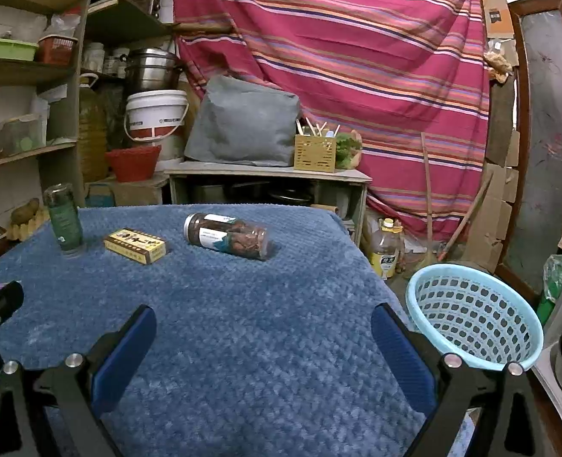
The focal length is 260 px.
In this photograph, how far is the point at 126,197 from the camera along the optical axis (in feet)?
2.653

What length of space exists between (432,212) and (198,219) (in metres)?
1.427

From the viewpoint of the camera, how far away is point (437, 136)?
1.267m

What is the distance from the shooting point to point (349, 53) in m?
1.069

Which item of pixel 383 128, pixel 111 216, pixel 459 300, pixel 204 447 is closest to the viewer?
pixel 204 447

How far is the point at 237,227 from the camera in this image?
0.405 meters

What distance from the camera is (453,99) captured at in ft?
3.832

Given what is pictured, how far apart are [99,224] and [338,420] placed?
571 mm

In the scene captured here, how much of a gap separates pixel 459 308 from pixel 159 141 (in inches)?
46.70

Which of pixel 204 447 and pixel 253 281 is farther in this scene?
pixel 253 281

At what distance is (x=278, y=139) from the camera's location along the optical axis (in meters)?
0.946

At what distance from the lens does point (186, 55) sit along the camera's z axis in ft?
3.541

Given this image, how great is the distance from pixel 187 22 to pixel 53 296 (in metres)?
1.408

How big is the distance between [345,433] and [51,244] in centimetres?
57.3

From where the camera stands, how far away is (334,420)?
0.521 ft

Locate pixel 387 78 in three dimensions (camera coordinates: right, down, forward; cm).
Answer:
(57.2, -77.8, 113.3)

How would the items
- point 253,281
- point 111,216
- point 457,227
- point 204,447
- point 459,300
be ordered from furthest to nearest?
point 457,227, point 111,216, point 459,300, point 253,281, point 204,447

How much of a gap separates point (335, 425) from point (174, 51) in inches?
60.72

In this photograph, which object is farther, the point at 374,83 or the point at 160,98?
the point at 374,83

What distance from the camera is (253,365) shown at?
0.211m

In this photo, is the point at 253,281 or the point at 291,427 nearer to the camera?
the point at 291,427

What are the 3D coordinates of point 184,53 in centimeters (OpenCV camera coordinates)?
(-48.4, -91.7, 107.5)

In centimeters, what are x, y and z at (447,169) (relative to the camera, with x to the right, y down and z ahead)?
(99.8, -34.5, 131.2)
